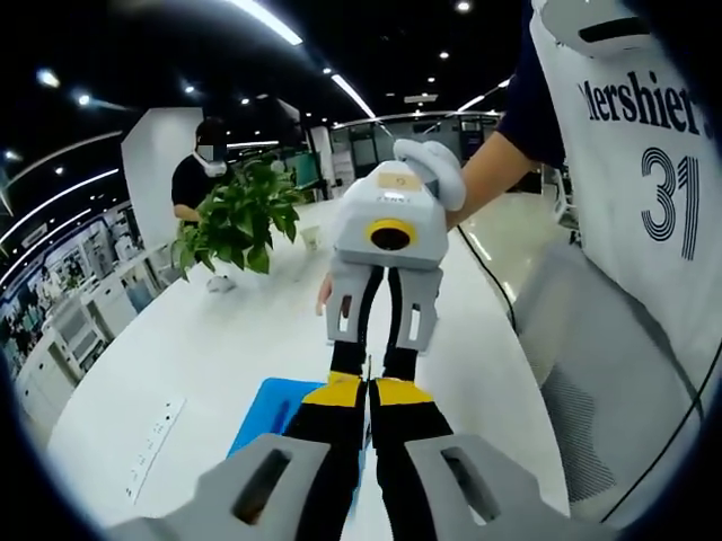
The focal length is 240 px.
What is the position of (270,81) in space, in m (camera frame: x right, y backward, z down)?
(-1.514, -2.647, -3.028)

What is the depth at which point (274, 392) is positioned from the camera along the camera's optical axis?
0.917 ft

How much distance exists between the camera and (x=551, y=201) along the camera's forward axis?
369.7 cm

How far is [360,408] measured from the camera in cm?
8.8

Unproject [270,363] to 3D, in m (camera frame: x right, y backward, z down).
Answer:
(-0.169, -0.376, 0.162)

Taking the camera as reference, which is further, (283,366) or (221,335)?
(221,335)

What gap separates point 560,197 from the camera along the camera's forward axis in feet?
4.902

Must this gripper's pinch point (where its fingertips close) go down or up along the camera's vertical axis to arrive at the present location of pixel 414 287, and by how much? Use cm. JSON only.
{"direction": "up", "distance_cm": 4.7}

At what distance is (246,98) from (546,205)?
5.707m

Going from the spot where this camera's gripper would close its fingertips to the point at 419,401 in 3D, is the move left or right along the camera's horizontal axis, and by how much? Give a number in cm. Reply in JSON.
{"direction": "right", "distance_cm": 1.8}

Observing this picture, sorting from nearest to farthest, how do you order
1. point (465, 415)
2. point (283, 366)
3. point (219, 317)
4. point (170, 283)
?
point (465, 415) < point (283, 366) < point (219, 317) < point (170, 283)

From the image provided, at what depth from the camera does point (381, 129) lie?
5386 millimetres

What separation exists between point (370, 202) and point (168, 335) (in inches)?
27.07

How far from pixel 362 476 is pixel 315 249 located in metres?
0.702

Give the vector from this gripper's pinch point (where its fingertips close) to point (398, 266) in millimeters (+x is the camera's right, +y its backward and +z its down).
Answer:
(21, -60, -63)

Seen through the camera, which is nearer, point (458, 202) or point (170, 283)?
point (458, 202)

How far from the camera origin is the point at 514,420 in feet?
0.686

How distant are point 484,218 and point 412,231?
3.649 meters

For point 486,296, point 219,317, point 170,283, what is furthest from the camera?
point 170,283

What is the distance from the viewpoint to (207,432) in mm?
241

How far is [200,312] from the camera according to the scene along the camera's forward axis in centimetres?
56.4

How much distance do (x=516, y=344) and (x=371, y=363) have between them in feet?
0.779

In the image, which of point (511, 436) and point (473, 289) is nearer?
point (511, 436)

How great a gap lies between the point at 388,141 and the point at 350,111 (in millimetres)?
1295

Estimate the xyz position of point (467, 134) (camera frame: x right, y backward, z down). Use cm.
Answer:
(261.0, -495.6, -352.2)

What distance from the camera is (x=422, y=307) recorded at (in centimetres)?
16.6

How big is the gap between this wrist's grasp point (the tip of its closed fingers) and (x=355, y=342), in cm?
4.5
